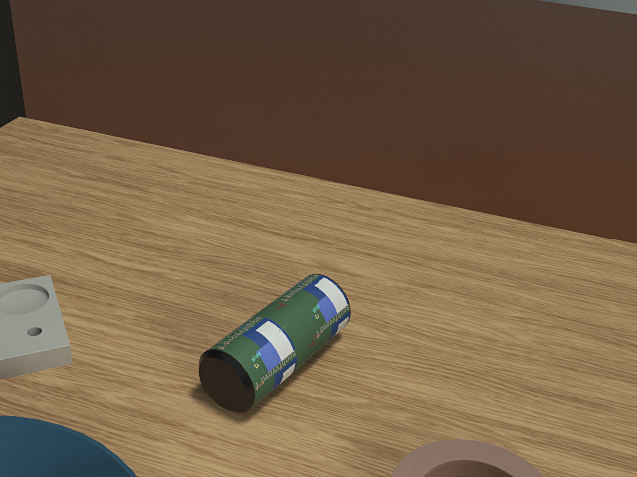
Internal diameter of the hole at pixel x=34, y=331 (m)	0.011 meters
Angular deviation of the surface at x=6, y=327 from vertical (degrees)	90°
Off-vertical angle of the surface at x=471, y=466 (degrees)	0°
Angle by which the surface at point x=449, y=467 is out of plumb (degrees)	1°
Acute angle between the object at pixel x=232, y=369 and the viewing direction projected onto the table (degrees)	33°
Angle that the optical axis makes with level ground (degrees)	32°
